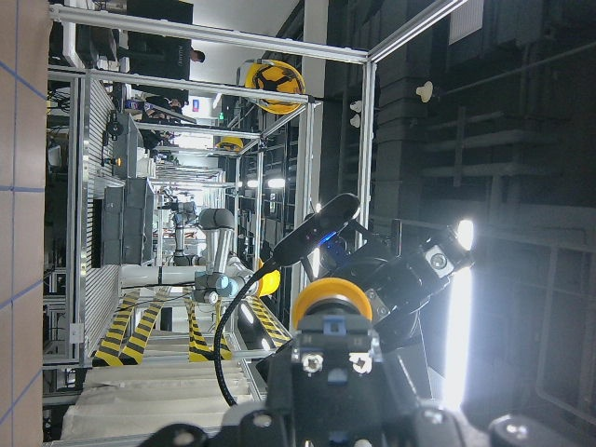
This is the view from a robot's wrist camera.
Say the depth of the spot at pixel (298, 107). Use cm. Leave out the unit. 209.8
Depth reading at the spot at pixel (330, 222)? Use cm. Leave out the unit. 35.3
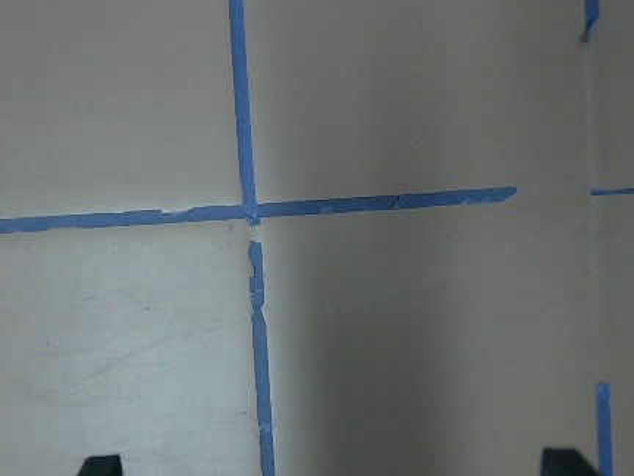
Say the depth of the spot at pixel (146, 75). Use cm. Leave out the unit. 46.9
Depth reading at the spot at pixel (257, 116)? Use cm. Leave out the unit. 47.5
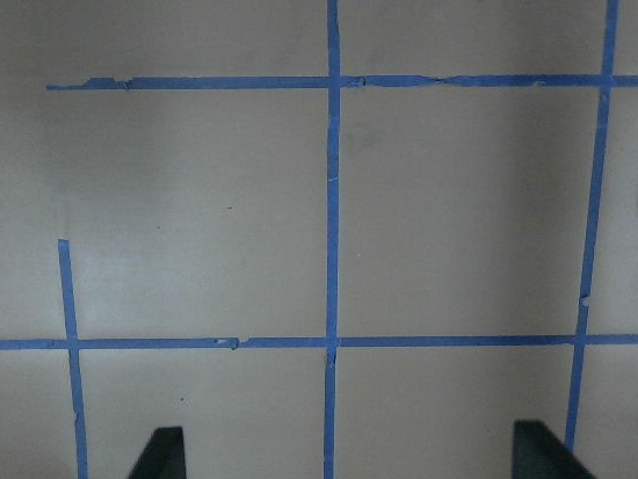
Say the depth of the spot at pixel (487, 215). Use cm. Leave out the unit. 49.9
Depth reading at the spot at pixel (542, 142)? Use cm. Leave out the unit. 48.7
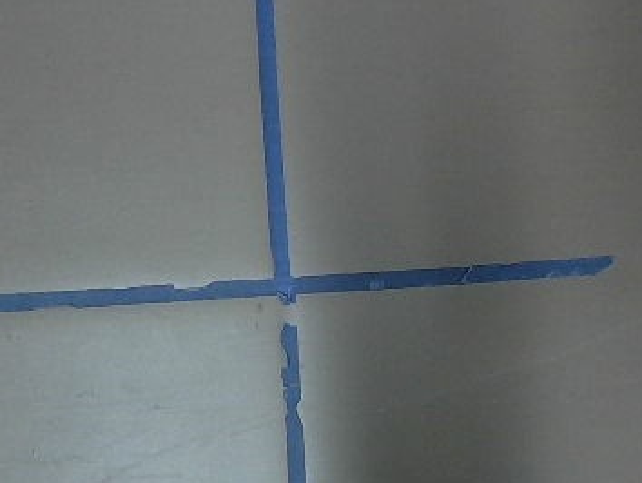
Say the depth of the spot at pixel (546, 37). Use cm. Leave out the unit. 48.3
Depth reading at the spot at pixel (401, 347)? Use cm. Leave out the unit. 47.9
